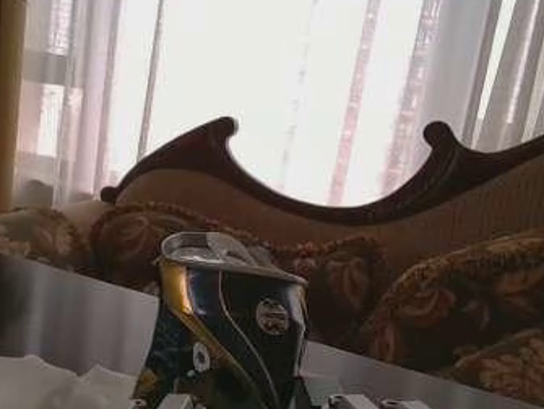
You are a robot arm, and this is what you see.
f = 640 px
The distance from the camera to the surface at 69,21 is 2.52 metres.
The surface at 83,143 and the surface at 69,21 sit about 0.48 metres from each other.
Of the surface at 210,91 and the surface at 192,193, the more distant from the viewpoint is the surface at 210,91.
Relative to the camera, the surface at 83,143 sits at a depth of 2.54 metres.
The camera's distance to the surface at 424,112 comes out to 2.14 metres.
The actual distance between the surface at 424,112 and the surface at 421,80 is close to 0.11 metres.
